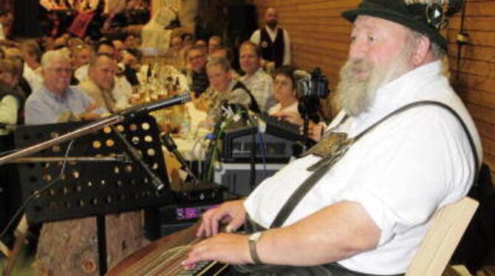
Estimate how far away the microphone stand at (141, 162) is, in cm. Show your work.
Edge pixels: (111, 127), (162, 189)
Real span across the view ≈ 33.5 cm
Apparent span = √((162 − 111)² + (189 − 127)²) = 80 px
Focal length ≈ 620 px
Distance = focal length × real span ÷ apparent span = 620 × 33.5 ÷ 80 = 259.6 cm
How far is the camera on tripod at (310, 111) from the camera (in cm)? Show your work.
Edge pixels: (305, 75), (314, 143)
Real span across the view ≈ 32.8 cm
Apparent span = √((314 − 305)² + (143 − 75)²) = 69 px
Distance = focal length × real span ÷ apparent span = 620 × 32.8 ÷ 69 = 294.7 cm
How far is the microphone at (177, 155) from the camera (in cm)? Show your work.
Edge pixels: (162, 132), (196, 183)
Real span across the view ≈ 31.2 cm
Apparent span = √((196 − 162)² + (183 − 132)²) = 61 px
Distance = focal length × real span ÷ apparent span = 620 × 31.2 ÷ 61 = 317.1 cm
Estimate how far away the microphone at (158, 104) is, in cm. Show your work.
Edge pixels: (118, 114), (190, 97)
Real span across the view ≈ 23.7 cm
Apparent span = √((190 − 118)² + (114 − 97)²) = 74 px
Distance = focal length × real span ÷ apparent span = 620 × 23.7 ÷ 74 = 198.6 cm
